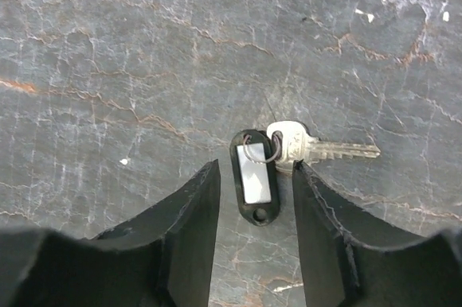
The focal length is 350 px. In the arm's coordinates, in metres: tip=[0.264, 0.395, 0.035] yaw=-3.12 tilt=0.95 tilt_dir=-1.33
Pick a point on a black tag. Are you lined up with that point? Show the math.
Black tag: at (255, 176)
Going straight down, the gripper lands at: (266, 165)
Error right in the image: about -0.005 m
Error up in the image: about -0.005 m
Image right, in the arm's axes = (cos(yaw), sin(yaw)) = (cos(-3.12), sin(-3.12)) = (-1.000, -0.022)
Image up, in the arm's axes = (-sin(yaw), cos(yaw)) = (0.022, -1.000)
Move = error right * image right + error up * image up = -0.005 * (-1.000, -0.022) + (-0.005) * (0.022, -1.000) = (0.005, 0.005) m
New position = tip + move = (0.264, 0.395) + (0.005, 0.005) = (0.269, 0.400) m
Distance to move = sqrt(0.005^2 + 0.005^2) = 0.007 m
Lined up (within 0.02 m)? 0.007 < 0.02, so yes
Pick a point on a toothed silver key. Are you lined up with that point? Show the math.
Toothed silver key: at (304, 148)
Going straight down, the gripper lands at: (266, 165)
Error right in the image: about 0.018 m
Error up in the image: about 0.009 m
Image right, in the arm's axes = (cos(yaw), sin(yaw)) = (cos(-3.12), sin(-3.12)) = (-1.000, -0.022)
Image up, in the arm's axes = (-sin(yaw), cos(yaw)) = (0.022, -1.000)
Move = error right * image right + error up * image up = 0.018 * (-1.000, -0.022) + 0.009 * (0.022, -1.000) = (-0.018, -0.009) m
New position = tip + move = (0.264, 0.395) + (-0.018, -0.009) = (0.246, 0.386) m
Distance to move = sqrt((-0.018)^2 + (-0.009)^2) = 0.02012 m
Lined up (within 0.02 m)? 0.02012 >= 0.02, so no
